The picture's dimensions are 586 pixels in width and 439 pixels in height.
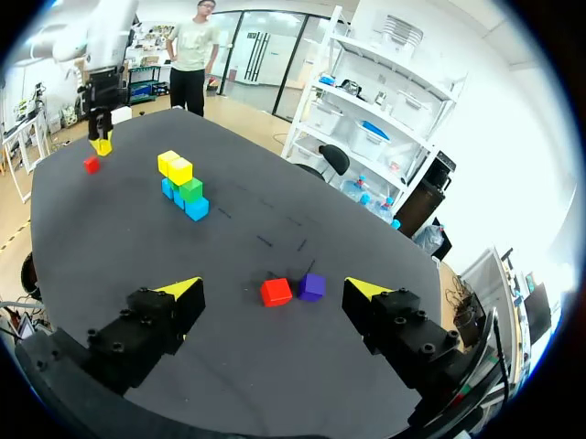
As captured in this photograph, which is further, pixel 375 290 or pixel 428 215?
pixel 428 215

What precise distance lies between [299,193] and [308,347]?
336 millimetres

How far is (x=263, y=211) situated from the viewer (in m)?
0.379

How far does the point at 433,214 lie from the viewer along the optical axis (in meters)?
1.522

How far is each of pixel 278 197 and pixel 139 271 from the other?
12.38 inches

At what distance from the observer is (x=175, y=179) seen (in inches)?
10.61

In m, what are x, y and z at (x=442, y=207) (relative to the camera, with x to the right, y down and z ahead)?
(1.667, -0.060, 1.468)

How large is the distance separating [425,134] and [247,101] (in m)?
3.280

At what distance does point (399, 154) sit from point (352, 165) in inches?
19.59

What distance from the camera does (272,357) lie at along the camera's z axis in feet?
0.637

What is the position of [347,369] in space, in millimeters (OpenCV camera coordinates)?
(96, 225, 196)

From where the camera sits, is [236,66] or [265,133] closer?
[265,133]

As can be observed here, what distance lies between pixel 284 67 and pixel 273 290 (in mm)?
3628

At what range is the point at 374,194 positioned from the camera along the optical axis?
143.1 centimetres

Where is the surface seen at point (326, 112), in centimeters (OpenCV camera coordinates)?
(36.8, -79.9, 136.6)

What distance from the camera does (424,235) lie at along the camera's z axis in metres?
1.481

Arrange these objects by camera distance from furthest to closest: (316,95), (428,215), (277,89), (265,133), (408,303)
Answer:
(277,89) > (265,133) > (316,95) > (428,215) > (408,303)

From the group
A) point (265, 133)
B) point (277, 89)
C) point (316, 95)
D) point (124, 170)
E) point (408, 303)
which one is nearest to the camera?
point (408, 303)

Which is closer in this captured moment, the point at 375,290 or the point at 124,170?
the point at 375,290

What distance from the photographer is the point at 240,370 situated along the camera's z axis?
6.71 inches

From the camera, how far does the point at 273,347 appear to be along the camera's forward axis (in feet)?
0.670

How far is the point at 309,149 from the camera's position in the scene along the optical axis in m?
1.604

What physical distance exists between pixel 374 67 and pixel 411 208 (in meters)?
1.371
